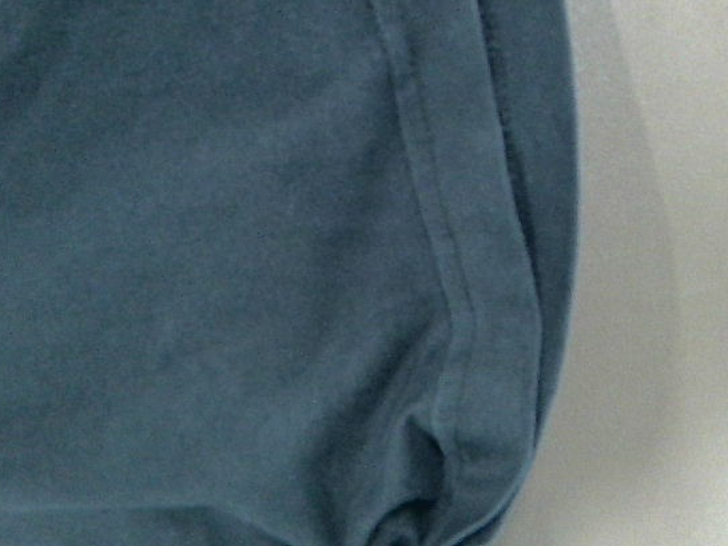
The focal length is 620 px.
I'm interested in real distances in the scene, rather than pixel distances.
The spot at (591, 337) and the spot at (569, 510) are 4.3 centimeters apart.
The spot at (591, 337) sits 14.2 centimeters from the camera.
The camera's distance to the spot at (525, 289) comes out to 13.7 centimeters.
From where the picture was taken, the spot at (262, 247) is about 14.2 centimeters away.
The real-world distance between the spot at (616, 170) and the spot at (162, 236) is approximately 10.4 centimeters.
